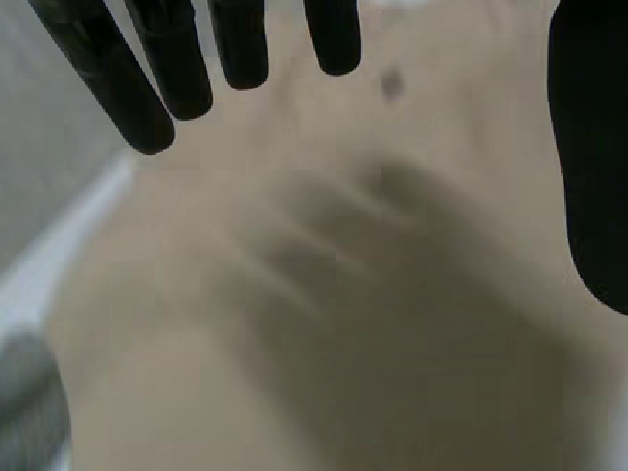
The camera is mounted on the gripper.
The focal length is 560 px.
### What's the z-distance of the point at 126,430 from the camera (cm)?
The point at 126,430 sits 29.8 centimetres from the camera.

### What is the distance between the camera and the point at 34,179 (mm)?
The distance between the lens and the point at 34,179 is 687 millimetres.

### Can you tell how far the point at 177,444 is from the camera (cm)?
Along the camera's viewing axis, the point at 177,444 is 27.4 centimetres out.

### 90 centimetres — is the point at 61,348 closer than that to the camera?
yes

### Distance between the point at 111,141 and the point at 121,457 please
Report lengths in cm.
The vector from the point at 111,141 to the point at 121,457 has a length of 52.1 centimetres.

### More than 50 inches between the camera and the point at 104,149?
no

